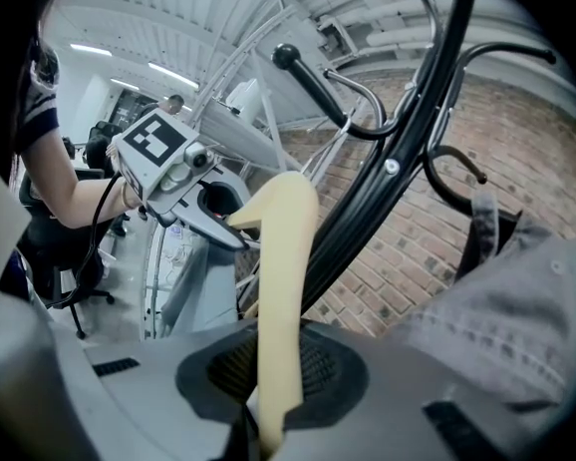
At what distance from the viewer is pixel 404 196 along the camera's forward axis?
1.721 ft

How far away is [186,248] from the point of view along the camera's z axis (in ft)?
3.00

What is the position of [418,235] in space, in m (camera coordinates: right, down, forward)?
(0.474, 0.014, 0.458)

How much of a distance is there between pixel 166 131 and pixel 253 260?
1021 mm

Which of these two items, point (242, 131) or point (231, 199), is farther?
point (242, 131)

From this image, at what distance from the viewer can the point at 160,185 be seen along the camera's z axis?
5.19 inches

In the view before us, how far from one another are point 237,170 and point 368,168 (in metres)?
1.80

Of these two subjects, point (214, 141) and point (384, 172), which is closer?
point (384, 172)

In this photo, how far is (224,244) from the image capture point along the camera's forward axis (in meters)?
0.16

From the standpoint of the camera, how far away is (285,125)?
1.20 metres

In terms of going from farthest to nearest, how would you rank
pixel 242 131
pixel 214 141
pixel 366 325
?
pixel 214 141
pixel 242 131
pixel 366 325

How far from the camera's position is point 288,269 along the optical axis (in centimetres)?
9.3

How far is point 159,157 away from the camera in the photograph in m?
0.12

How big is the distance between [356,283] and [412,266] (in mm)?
223

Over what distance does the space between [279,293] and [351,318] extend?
610 millimetres

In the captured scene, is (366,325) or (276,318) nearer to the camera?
(276,318)

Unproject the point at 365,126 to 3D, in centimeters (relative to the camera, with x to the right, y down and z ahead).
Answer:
(43.9, -59.0, 71.9)

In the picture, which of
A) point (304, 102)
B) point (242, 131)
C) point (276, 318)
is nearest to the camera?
point (276, 318)

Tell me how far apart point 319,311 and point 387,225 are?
0.48 meters

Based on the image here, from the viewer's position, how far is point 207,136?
1.03m

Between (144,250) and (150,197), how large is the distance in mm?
548

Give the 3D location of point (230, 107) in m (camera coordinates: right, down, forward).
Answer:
(-0.200, -0.451, 0.443)

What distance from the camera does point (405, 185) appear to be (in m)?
0.12
